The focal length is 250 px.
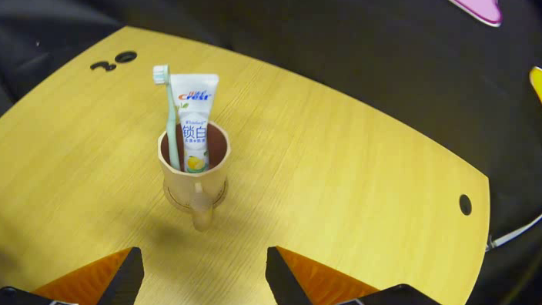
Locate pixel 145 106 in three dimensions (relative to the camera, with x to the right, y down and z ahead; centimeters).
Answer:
(-22.9, -9.8, 41.1)

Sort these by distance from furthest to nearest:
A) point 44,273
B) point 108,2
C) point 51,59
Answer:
1. point 51,59
2. point 108,2
3. point 44,273

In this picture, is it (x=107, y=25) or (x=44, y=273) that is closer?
(x=44, y=273)

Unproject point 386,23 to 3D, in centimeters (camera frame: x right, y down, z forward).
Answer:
(20.7, -22.6, 32.4)

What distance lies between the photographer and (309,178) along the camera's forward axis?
399mm

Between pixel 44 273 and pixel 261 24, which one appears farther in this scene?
pixel 261 24

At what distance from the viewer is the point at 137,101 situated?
41.5cm

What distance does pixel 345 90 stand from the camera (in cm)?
52.9

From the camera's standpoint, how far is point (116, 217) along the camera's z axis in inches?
11.40

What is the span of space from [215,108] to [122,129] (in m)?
0.174

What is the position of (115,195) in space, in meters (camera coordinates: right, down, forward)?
(-0.222, 0.075, 0.307)

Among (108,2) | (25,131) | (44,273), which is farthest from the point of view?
(108,2)

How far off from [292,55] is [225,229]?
40.7cm

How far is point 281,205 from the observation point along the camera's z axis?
36.1 centimetres

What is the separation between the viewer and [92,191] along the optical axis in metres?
0.299

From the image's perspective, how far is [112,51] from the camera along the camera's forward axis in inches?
19.19

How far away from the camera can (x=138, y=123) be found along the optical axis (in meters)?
0.387

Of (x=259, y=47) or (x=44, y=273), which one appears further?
(x=259, y=47)

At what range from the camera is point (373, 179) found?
42.7cm

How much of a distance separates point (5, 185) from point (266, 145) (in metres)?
0.497

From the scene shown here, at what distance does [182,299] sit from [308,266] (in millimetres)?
230

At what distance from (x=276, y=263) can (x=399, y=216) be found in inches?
14.00

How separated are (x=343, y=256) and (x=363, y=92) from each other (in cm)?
37.5
